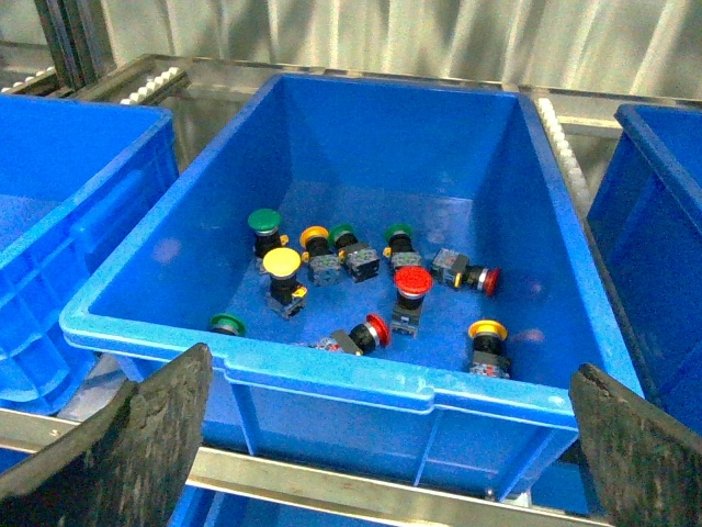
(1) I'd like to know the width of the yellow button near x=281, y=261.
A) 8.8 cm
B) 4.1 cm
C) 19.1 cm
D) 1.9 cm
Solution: B
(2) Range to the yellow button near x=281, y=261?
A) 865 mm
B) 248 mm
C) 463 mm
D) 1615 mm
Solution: C
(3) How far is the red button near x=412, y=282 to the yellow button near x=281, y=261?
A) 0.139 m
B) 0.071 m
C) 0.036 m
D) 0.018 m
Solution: A
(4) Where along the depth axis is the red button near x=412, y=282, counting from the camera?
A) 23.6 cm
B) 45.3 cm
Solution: B
